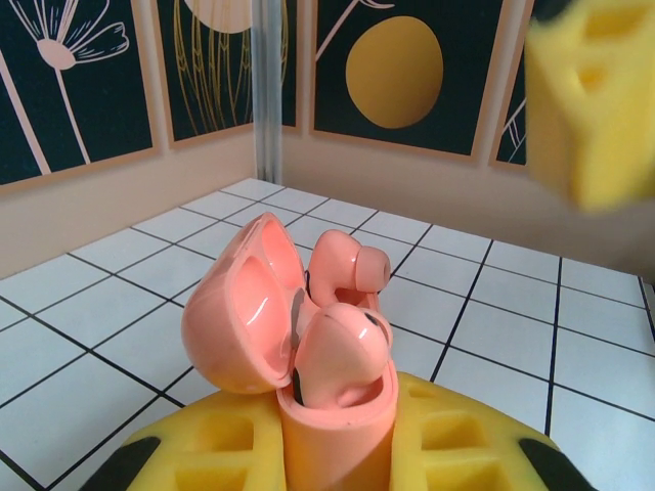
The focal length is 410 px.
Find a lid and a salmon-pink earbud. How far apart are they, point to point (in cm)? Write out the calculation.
Lid: at (242, 309), depth ≈ 7.2 cm
Salmon-pink earbud: at (342, 357), depth ≈ 6.8 cm
Difference in the image plane ≈ 1.9 cm
Depth difference = 7.2 − 6.8 = 0.4 cm
Distance = √(difference in the image plane² + depth difference²) = √(1.9² + 0.4²) = 1.9 cm
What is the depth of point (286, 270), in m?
0.095
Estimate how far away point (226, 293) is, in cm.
6.8
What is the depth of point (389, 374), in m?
0.075
